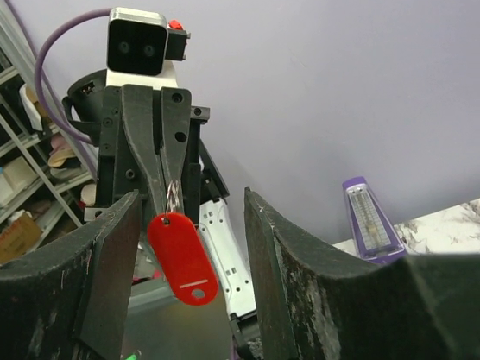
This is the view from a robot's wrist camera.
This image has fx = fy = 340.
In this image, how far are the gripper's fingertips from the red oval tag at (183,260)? Around 2.7cm.
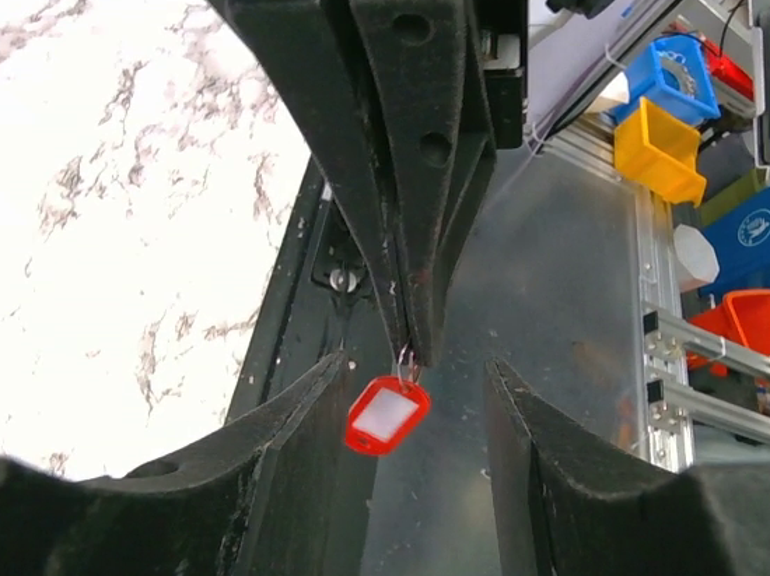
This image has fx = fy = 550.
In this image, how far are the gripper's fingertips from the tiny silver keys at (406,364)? Around 3.2cm.
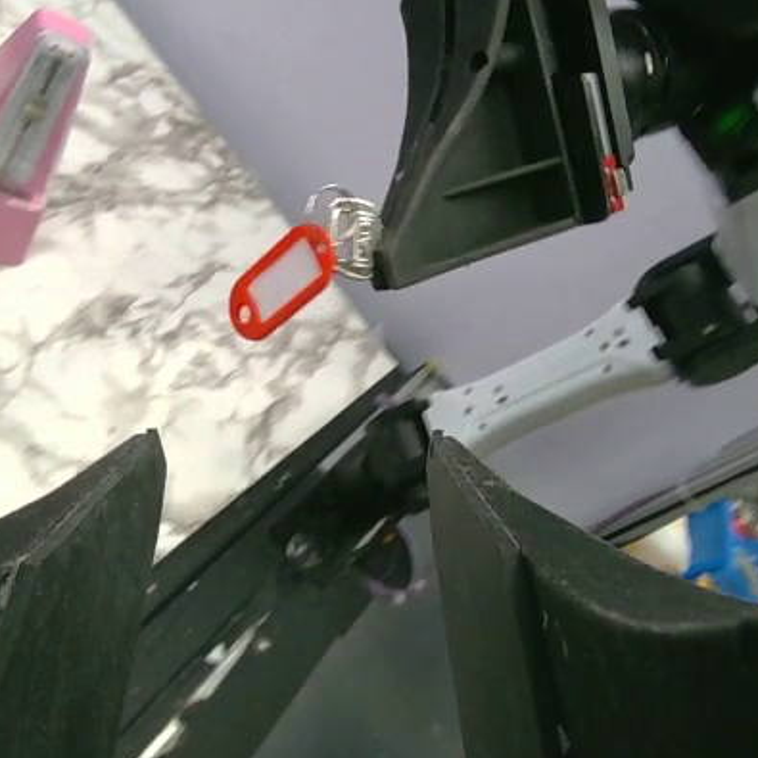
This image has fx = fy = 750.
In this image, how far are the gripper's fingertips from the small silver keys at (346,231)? Around 10.2cm.
